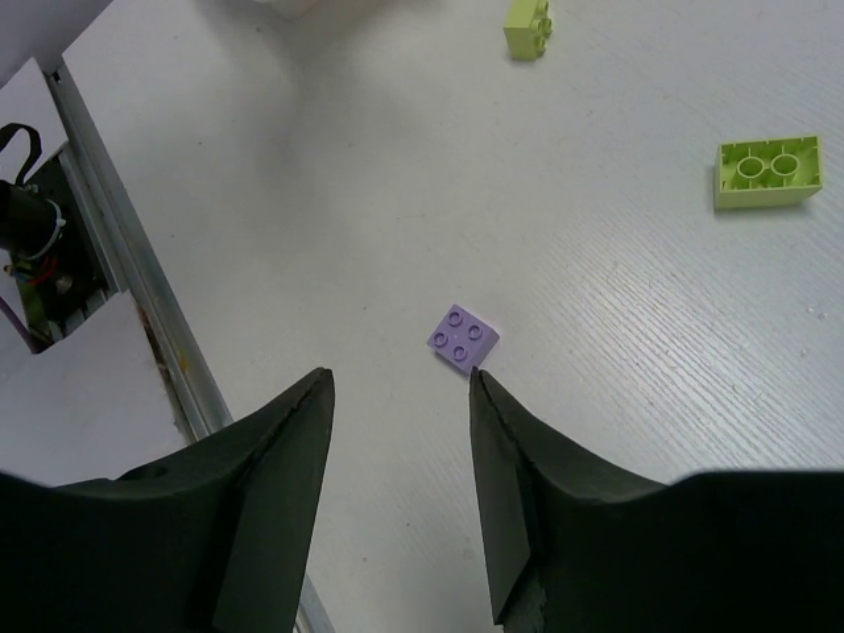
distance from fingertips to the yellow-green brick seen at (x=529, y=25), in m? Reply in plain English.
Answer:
Roughly 0.311 metres.
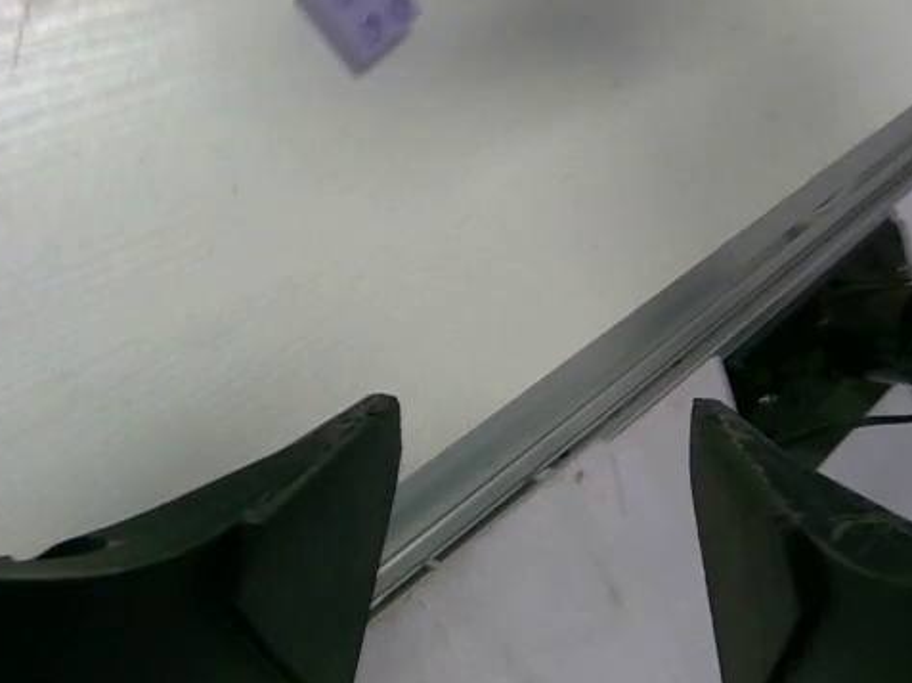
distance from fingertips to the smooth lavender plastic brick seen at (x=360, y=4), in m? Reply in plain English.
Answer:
Roughly 0.197 metres.
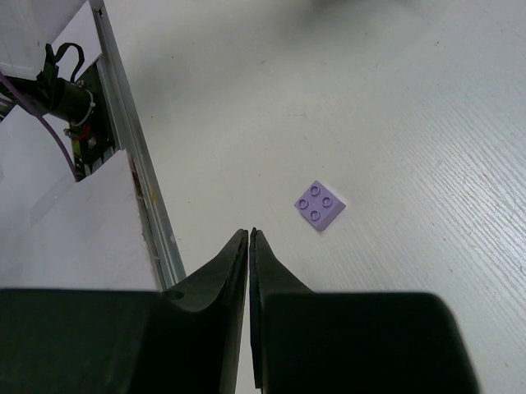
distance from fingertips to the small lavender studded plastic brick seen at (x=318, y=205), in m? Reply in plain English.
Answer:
Roughly 0.148 metres.
